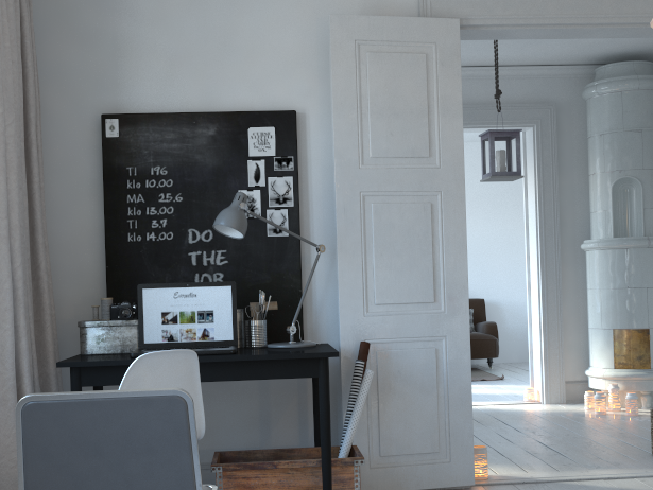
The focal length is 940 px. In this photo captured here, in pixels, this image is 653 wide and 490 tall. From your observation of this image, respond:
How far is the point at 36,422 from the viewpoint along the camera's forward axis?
2241mm

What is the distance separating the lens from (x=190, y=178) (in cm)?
463

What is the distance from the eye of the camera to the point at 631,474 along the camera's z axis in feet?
15.8

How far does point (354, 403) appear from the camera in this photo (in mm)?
4331

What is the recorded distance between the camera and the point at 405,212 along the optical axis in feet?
15.2

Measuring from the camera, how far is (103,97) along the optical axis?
467 centimetres

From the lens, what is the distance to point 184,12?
4.72 metres

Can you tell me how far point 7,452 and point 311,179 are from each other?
1.93 metres

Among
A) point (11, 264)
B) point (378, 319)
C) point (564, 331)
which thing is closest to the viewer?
point (11, 264)

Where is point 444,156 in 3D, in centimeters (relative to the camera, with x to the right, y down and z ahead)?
(58, -44, 468)

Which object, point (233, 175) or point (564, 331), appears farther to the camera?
point (564, 331)

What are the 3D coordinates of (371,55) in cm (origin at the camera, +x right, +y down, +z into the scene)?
(22, -92, 462)

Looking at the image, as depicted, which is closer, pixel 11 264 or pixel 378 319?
pixel 11 264

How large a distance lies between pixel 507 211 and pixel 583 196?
401 cm

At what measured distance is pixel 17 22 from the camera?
4273 mm

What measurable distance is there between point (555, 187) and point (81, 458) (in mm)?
6209

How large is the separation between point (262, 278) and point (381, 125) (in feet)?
3.10

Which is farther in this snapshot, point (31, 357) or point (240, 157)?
point (240, 157)

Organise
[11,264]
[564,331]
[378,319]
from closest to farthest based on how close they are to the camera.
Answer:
[11,264] < [378,319] < [564,331]

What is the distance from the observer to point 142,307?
425cm

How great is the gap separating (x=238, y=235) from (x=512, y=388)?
5.41 m

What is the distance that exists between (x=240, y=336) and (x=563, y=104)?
4.55 meters

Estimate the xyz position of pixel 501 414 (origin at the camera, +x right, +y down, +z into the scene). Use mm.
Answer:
(1359, 1314, 7254)
